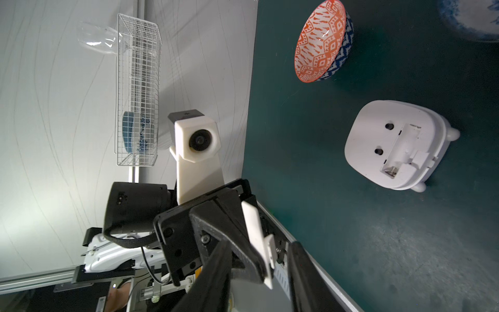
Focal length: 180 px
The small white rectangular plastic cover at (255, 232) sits 1.3 centimetres from the gripper's fingertips.
